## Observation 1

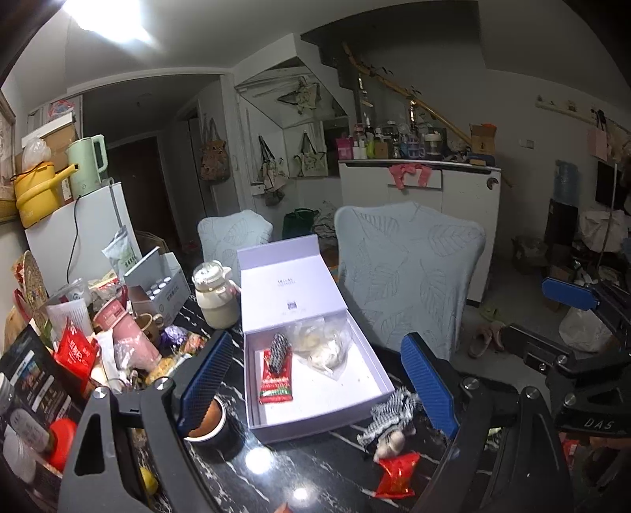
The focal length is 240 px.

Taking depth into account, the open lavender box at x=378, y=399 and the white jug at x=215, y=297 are 15.8 inches apart.
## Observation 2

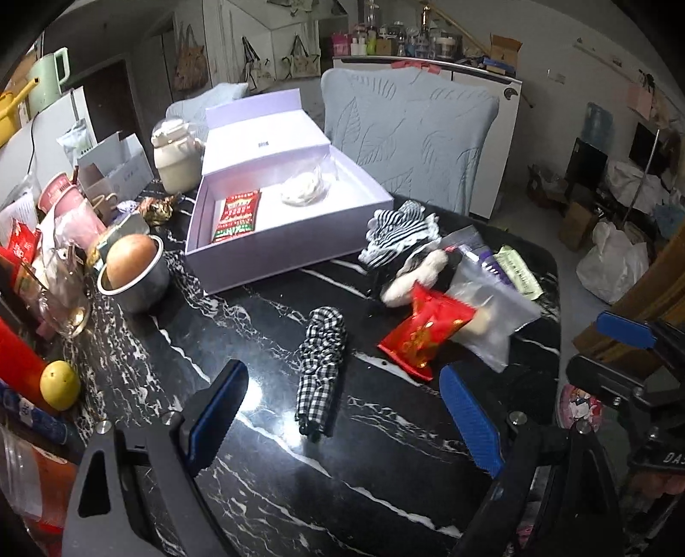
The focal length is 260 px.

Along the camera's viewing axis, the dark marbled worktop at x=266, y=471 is 5.8 inches out.
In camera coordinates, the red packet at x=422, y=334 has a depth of 7.0 inches.
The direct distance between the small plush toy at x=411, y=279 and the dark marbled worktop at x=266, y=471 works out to 7.2 inches.
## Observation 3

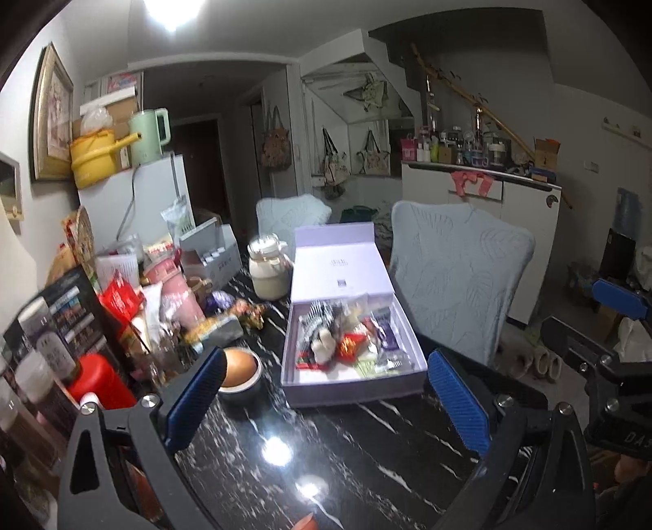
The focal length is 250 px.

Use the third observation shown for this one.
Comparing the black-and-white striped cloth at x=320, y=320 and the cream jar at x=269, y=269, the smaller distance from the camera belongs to the black-and-white striped cloth.
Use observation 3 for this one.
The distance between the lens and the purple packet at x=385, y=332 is 16.2 inches.
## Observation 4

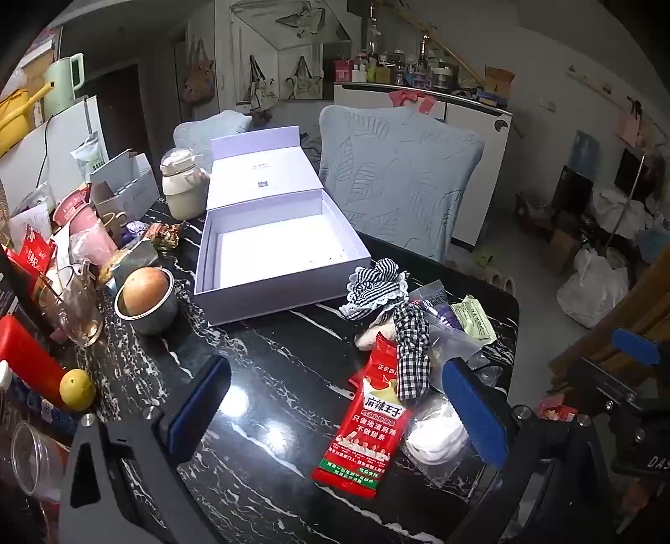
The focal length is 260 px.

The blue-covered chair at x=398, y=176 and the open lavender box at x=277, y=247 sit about 14.9 inches from each other.
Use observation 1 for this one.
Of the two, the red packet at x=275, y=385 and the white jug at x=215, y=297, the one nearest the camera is the red packet.
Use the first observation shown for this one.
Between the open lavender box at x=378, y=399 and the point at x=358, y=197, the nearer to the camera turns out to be the open lavender box at x=378, y=399.
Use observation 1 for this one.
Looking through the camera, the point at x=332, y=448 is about 11.2 inches away.
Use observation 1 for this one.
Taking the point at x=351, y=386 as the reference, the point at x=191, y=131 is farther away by 81.2 inches.
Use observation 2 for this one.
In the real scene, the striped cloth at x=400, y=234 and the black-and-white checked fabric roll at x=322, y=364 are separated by 4.8 inches, point to point.
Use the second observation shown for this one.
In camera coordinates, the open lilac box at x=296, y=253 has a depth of 10.5 inches.
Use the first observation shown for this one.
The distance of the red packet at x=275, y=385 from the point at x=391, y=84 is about 82.2 inches.
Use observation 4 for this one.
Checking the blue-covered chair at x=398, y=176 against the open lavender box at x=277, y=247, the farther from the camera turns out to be the blue-covered chair.
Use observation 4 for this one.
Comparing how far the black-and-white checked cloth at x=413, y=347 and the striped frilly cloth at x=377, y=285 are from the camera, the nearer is the black-and-white checked cloth.
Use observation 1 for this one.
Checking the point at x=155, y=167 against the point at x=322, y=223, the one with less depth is the point at x=322, y=223.
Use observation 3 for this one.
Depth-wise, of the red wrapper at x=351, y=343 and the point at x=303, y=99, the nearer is the red wrapper at x=351, y=343.
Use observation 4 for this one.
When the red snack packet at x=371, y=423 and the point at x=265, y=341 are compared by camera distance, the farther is the point at x=265, y=341.
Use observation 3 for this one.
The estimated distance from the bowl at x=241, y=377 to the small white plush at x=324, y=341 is 5.9 inches.
